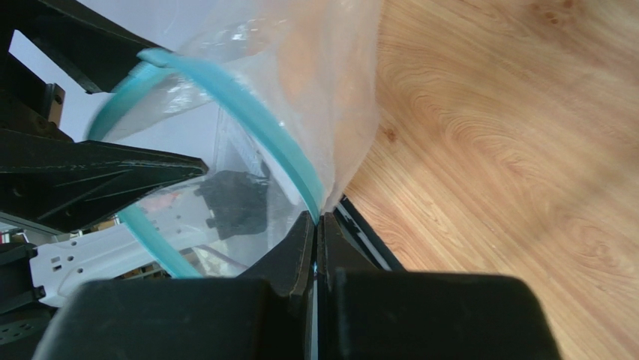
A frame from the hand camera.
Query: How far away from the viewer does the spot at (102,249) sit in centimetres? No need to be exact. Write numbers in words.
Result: thirty-seven centimetres
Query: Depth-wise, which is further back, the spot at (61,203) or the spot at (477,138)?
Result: the spot at (477,138)
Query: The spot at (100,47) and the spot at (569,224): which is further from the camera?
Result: the spot at (569,224)
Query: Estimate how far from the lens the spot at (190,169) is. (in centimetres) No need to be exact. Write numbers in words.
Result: seventeen centimetres
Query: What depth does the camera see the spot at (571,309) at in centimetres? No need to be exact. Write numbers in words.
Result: twenty-five centimetres
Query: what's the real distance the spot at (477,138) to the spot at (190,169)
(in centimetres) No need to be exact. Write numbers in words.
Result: twenty-three centimetres
